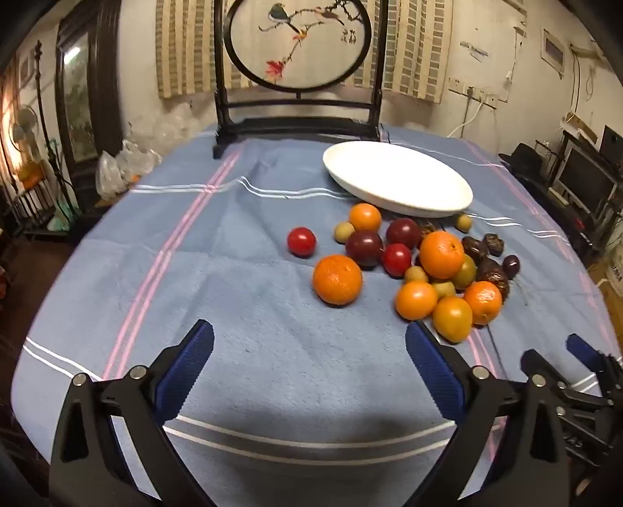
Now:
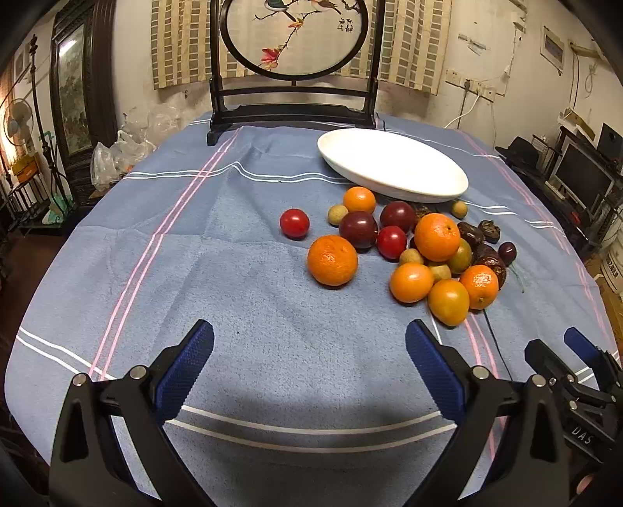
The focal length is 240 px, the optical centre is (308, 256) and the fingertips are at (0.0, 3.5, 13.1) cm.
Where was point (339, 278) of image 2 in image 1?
[344, 297]
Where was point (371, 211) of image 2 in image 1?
[377, 228]
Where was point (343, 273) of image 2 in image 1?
[348, 292]
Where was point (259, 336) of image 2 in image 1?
[268, 354]
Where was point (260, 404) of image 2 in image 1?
[269, 419]
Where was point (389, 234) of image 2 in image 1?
[394, 252]
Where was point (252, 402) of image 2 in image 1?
[261, 417]
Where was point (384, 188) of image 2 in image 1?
[389, 204]
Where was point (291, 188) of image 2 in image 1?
[297, 204]
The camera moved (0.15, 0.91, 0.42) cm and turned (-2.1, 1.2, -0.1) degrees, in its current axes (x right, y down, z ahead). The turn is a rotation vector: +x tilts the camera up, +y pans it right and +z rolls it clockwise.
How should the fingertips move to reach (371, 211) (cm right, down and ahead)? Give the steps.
Match in image 1: (377, 228)
Lens distortion: small
With the camera's turn undone = (377, 228) rotated by (2.1, -1.2, 0.1) degrees = (372, 219)
Disparity in y = 219 - 211 = 8 px, too small to triangulate
Depth ≈ 25.9 cm
Right of the camera ≈ 7.0 cm
Down from the camera ≈ -5.0 cm
From the fingertips = (right, down, depth) - fingertips = (7.0, -5.0, 25.9) - (0.0, 3.5, 13.1) = (7.0, -8.5, 12.8) cm
Would closing now pinch that exact spot? no
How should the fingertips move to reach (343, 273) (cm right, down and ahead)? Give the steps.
Match in image 1: (348, 292)
Lens distortion: too large to triangulate
Depth ≈ 19.0 cm
Right of the camera = (x - centre x) · depth / focal length = (343 - 308) · 19.0 / 240 = 2.8 cm
Down from the camera = (y - centre y) · depth / focal length = (273 - 256) · 19.0 / 240 = 1.3 cm
From the fingertips = (right, down, depth) - fingertips = (2.8, 1.3, 19.0) - (0.0, 3.5, 13.1) = (2.8, -2.2, 5.9) cm
Would closing now pinch that exact spot? no
